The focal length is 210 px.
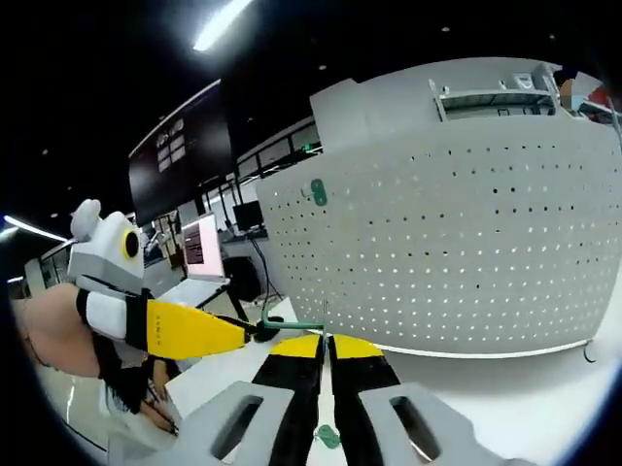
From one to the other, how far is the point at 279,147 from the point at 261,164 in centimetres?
66.8

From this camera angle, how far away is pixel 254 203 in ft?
9.309

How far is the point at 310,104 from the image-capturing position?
2.776 meters

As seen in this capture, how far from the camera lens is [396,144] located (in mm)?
233

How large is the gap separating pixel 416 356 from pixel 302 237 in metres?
0.315

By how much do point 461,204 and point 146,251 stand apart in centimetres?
485.8

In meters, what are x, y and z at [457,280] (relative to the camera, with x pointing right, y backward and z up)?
(0.186, -0.238, -0.058)

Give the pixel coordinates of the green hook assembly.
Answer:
(292, 324)

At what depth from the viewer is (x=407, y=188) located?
244 millimetres

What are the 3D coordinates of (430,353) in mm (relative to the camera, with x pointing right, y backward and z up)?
(195, -295, -212)

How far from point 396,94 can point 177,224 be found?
13.692 feet

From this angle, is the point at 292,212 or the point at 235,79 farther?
the point at 235,79

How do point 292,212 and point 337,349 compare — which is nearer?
point 337,349

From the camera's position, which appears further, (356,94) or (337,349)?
(356,94)

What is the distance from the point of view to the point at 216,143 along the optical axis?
1.608 ft

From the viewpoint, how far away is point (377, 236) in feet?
0.960

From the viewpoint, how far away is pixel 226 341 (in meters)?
0.104

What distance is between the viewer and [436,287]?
26.0 cm
